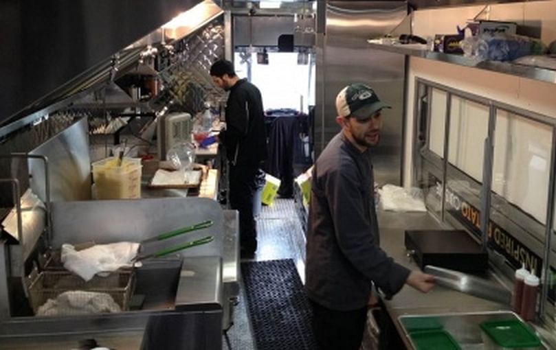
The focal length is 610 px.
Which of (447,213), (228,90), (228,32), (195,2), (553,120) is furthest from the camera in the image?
(228,32)

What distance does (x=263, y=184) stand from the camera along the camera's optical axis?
5.90 m

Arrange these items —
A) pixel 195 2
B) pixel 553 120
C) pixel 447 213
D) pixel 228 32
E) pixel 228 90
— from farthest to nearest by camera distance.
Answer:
1. pixel 228 32
2. pixel 228 90
3. pixel 447 213
4. pixel 553 120
5. pixel 195 2

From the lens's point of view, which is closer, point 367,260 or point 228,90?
point 367,260

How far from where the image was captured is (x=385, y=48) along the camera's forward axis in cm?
332

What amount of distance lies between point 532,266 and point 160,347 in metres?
1.50

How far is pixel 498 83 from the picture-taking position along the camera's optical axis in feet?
8.82

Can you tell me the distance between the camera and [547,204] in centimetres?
227

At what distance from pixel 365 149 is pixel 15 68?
6.10 ft

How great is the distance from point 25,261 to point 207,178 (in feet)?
6.75

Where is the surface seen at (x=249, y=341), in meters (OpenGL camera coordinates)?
(-0.17, -1.00, -3.62)

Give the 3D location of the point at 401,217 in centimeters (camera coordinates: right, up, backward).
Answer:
(74, -25, -361)

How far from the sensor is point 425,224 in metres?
3.45

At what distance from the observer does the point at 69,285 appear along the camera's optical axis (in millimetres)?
1925

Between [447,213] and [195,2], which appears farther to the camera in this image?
[447,213]

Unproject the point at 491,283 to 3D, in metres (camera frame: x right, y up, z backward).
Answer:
(0.87, -0.45, -2.49)

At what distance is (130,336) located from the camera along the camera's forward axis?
1.68 metres

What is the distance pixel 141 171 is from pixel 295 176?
335cm

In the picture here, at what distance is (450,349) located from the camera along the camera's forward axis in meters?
2.05

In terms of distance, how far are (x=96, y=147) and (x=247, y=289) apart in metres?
1.52

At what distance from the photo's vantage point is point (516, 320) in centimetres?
220

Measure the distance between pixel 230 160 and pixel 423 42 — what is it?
233 cm

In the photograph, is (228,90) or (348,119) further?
(228,90)
